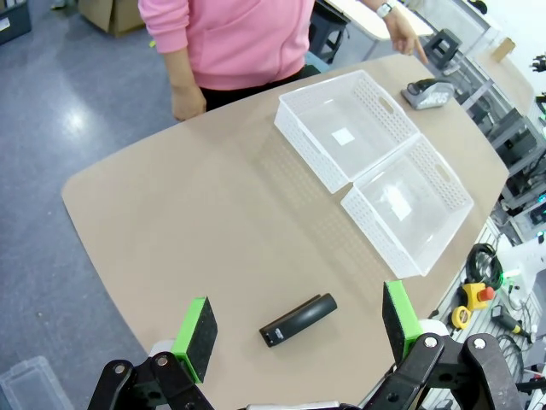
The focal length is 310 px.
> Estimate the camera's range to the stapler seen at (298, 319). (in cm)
43.6cm
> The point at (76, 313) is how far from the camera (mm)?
1094mm
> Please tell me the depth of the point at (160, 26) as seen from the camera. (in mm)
497mm
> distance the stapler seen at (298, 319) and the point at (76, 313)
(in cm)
114.4cm
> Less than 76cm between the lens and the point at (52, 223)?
no
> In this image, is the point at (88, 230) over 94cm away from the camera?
no
